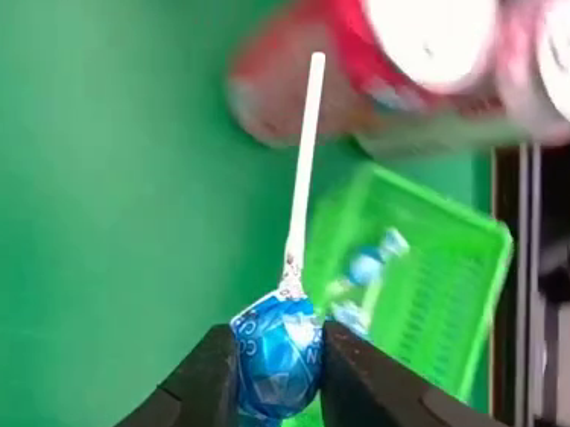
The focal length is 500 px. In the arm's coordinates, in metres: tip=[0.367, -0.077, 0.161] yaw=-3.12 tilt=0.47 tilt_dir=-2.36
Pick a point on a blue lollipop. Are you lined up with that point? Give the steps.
Blue lollipop: pixel (275, 354)
Spot straight below the gripper: (273, 356)
Offset right in the picture ≈ -0.005 m
Offset up in the picture ≈ 0.003 m
Picture right, in the arm's axes = (cos(yaw), sin(yaw)) = (cos(-3.12), sin(-3.12)) = (-1.000, -0.022)
Picture up, in the arm's axes = (-sin(yaw), cos(yaw)) = (0.022, -1.000)
Move = offset right × picture right + offset up × picture up = -0.005 × (-1.000, -0.022) + 0.003 × (0.022, -1.000) = (0.005, -0.003) m
New position = tip + move = (0.367, -0.077) + (0.005, -0.003) = (0.372, -0.080) m
Distance to move = √(0.005² + (-0.003)²) = 0.006 m
Lined up (within 0.02 m)? 0.006 < 0.02, so yes
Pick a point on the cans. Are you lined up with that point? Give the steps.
Cans: pixel (427, 69)
Spot straight below the gripper: (273, 356)
Offset right in the picture ≈ 0.080 m
Offset up in the picture ≈ 0.087 m
Picture right, in the arm's axes = (cos(yaw), sin(yaw)) = (cos(-3.12), sin(-3.12)) = (-1.000, -0.022)
Picture up, in the arm's axes = (-sin(yaw), cos(yaw)) = (0.022, -1.000)
Move = offset right × picture right + offset up × picture up = 0.080 × (-1.000, -0.022) + 0.087 × (0.022, -1.000) = (-0.078, -0.089) m
New position = tip + move = (0.367, -0.077) + (-0.078, -0.089) = (0.289, -0.166) m
Distance to move = √((-0.078)² + (-0.089)²) = 0.118 m
Lined up (within 0.02 m)? 0.118 ≥ 0.02, so no
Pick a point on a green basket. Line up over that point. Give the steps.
Green basket: pixel (409, 304)
Spot straight below the gripper: (273, 356)
Offset right in the picture ≈ 0.178 m
Offset up in the picture ≈ -0.012 m, ignoring height (the point only appears above the landing spot because of the viewpoint)
Picture right, in the arm's axes = (cos(yaw), sin(yaw)) = (cos(-3.12), sin(-3.12)) = (-1.000, -0.022)
Picture up, in the arm's axes = (-sin(yaw), cos(yaw)) = (0.022, -1.000)
Move = offset right × picture right + offset up × picture up = 0.178 × (-1.000, -0.022) + (-0.012) × (0.022, -1.000) = (-0.178, 0.008) m
New position = tip + move = (0.367, -0.077) + (-0.178, 0.008) = (0.189, -0.069) m
Distance to move = √((-0.178)² + 0.008²) = 0.178 m
Lined up already (within 0.02 m)? 0.178 ≥ 0.02, so no
